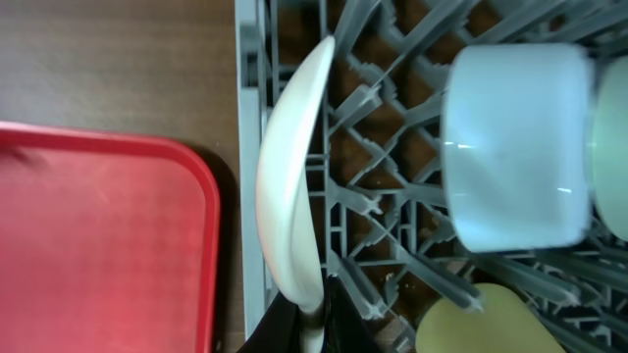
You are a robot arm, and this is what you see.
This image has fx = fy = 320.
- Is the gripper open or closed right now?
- It looks closed, with its dark fingertips pinched around the end of the white utensil.
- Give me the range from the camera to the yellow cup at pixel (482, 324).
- 0.176 m
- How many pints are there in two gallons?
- There are 16 pints in two gallons.
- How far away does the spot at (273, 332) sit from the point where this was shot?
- 0.061 m
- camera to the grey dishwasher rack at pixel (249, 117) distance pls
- 0.146 m
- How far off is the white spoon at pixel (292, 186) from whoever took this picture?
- 0.074 m
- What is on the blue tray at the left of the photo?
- The tray-like object at the left is red, not blue, and the part in view looks empty.
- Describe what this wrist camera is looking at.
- A white, spoon-like utensil is held over the edge of a grey rack with a grid of slots and prongs. Rounded pale blue, pale green and yellow pieces of dishware sit in the rack, partly out of focus. To the left, a red tray-like object with a rounded corner rests on a brown wooden surface.
